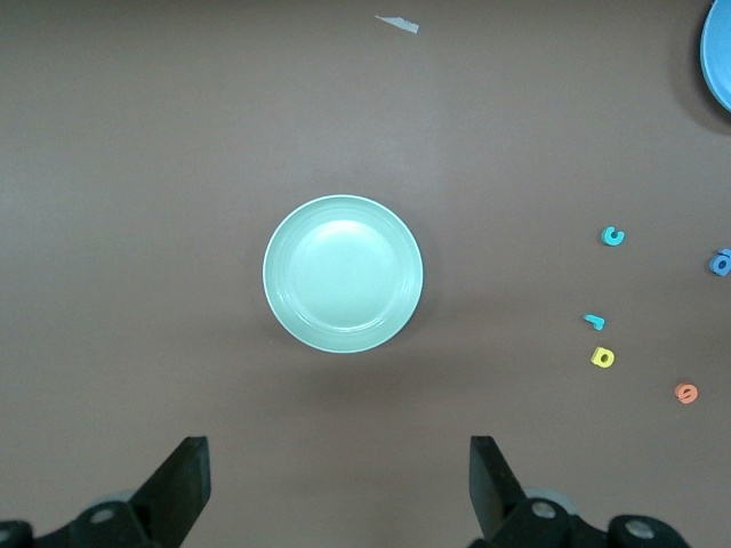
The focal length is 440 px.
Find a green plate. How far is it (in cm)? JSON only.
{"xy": [343, 274], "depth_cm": 56.6}
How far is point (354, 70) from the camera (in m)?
0.54
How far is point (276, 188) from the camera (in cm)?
56.1
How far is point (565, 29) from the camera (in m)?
0.54
